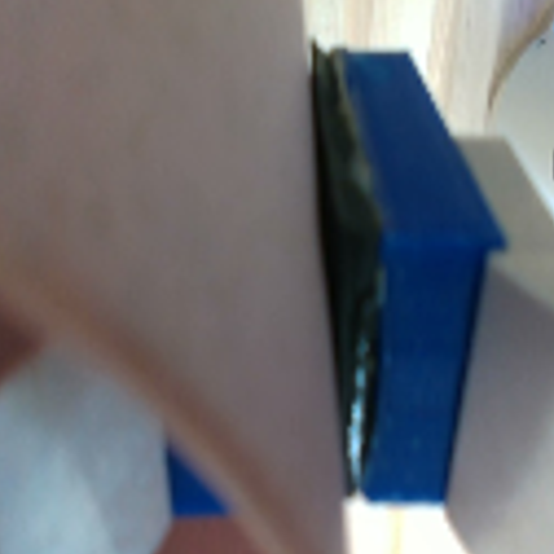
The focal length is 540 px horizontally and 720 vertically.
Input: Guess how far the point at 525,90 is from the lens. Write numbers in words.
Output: sixty centimetres
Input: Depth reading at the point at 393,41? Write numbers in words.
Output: sixty centimetres
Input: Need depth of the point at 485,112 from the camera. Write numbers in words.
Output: sixty-three centimetres
